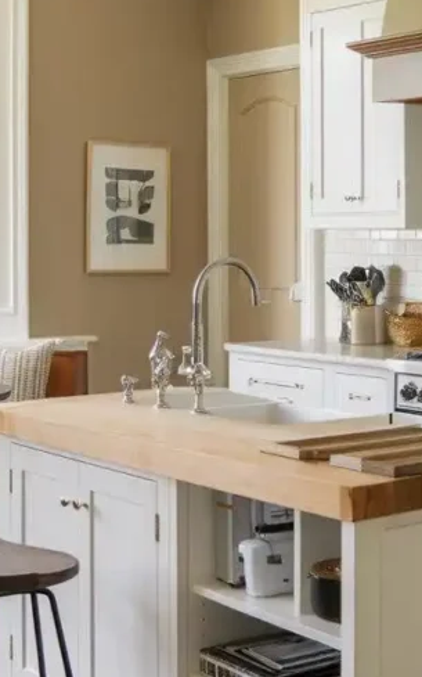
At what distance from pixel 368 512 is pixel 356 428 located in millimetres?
787

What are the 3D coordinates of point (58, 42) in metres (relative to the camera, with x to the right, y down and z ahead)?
(-0.81, -1.57, 6.90)

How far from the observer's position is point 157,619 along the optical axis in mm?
3235

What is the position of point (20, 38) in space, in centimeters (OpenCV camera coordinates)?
(-100, -156, 678)

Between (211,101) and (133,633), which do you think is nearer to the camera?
(133,633)

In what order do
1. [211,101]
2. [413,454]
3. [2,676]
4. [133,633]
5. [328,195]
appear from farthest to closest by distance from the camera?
[211,101]
[328,195]
[2,676]
[133,633]
[413,454]

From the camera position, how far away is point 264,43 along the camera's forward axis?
22.6 feet

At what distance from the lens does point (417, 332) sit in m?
5.82

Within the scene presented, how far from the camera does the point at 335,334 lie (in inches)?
251

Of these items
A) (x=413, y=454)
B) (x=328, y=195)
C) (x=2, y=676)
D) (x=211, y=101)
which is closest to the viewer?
(x=413, y=454)

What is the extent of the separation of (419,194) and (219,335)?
75.7 inches

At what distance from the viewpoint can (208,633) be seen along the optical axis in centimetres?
321

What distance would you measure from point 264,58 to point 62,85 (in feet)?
3.54

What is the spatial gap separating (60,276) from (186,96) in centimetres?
126

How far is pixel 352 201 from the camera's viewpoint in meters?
5.88

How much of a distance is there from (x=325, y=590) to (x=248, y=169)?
4583mm

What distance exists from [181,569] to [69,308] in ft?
13.0

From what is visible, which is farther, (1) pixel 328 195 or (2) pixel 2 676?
(1) pixel 328 195

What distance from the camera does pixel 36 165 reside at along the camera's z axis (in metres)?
6.89

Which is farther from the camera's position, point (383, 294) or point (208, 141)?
point (208, 141)

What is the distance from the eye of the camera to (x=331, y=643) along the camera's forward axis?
2.71m

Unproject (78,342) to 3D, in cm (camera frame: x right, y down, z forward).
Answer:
(-70, 2, 688)

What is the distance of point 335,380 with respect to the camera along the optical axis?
216 inches
